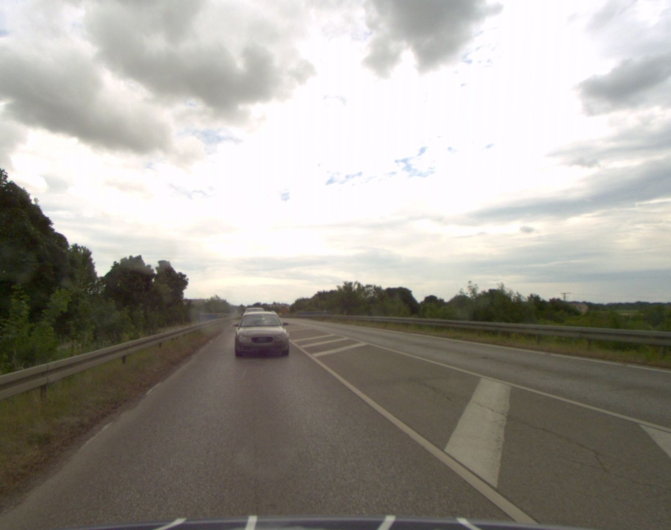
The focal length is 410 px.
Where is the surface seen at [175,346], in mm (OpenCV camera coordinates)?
(-6112, 3060, 14446)

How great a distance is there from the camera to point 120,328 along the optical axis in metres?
14.0

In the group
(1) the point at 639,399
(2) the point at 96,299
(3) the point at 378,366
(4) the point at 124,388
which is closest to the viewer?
(4) the point at 124,388

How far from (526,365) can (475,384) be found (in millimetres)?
3418

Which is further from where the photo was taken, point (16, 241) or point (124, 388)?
point (16, 241)

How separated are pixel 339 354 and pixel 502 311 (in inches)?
467

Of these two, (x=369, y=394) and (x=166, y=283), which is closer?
(x=369, y=394)

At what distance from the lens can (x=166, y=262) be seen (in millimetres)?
44979

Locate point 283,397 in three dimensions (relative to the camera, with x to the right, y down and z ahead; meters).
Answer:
(-0.98, 2.46, 7.32)

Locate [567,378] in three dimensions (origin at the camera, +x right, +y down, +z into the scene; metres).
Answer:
(4.74, 2.45, 9.53)

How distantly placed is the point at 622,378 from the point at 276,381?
23.2 ft

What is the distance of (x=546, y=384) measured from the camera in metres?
8.80

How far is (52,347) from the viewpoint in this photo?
863 cm

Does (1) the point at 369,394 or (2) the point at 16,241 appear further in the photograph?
(2) the point at 16,241

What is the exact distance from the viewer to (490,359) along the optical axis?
1267cm

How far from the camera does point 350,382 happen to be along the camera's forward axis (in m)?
8.92

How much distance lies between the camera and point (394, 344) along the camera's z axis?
56.8ft

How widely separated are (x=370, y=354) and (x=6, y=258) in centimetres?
1391

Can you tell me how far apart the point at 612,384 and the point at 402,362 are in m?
4.58

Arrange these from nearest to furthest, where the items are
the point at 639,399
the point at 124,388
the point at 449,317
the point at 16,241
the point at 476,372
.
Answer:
the point at 124,388, the point at 639,399, the point at 476,372, the point at 16,241, the point at 449,317

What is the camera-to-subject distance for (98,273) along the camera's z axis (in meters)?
35.2

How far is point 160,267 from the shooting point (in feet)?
147

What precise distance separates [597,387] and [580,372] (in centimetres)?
190
